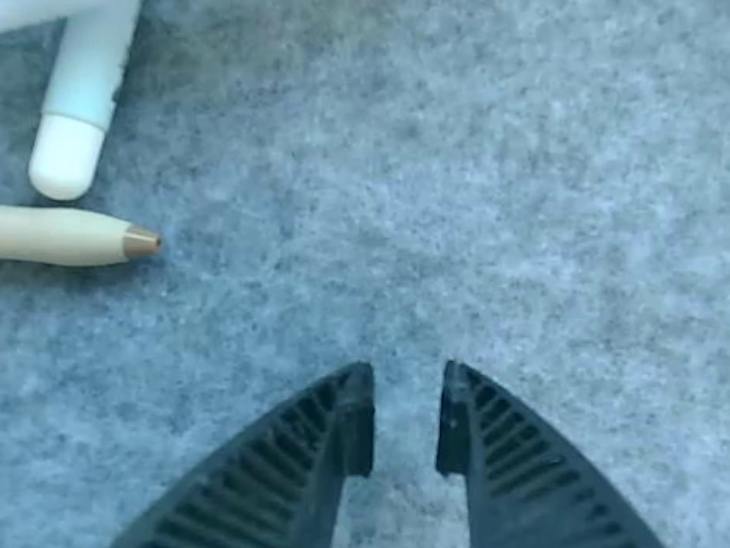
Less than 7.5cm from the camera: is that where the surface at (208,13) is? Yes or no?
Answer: no
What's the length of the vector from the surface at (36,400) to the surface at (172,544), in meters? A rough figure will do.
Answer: Straight line: 0.07m.
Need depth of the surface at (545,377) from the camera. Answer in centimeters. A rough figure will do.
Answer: 13cm or so.
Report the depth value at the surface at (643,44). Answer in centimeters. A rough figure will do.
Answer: 14cm.
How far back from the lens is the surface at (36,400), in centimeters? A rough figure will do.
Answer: It's 14cm away.
